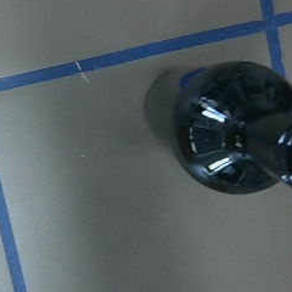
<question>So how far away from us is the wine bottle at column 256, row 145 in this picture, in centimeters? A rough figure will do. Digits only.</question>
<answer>25</answer>
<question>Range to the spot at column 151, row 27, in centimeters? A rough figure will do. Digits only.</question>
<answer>44</answer>
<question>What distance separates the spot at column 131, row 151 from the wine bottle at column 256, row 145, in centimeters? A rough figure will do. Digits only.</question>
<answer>21</answer>
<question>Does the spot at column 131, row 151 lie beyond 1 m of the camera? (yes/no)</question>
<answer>No</answer>
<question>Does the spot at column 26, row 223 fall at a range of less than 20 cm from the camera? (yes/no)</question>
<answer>No</answer>
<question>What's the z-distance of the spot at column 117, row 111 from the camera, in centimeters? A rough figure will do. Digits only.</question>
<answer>45</answer>
